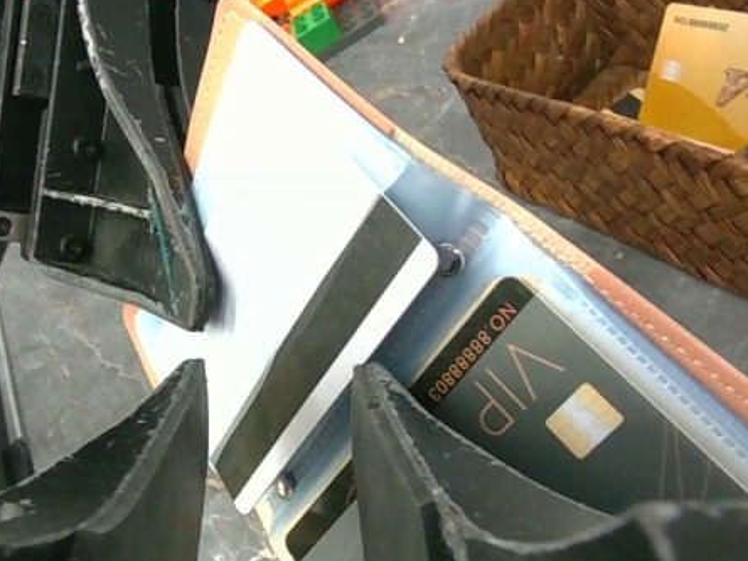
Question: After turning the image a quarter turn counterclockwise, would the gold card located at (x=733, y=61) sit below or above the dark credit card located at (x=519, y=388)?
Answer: Above

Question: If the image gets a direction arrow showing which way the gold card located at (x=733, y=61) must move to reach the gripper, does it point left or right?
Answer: Left

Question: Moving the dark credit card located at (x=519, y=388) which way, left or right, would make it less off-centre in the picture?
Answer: Left

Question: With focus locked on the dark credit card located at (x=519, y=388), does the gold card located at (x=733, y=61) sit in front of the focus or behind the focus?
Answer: Behind the focus

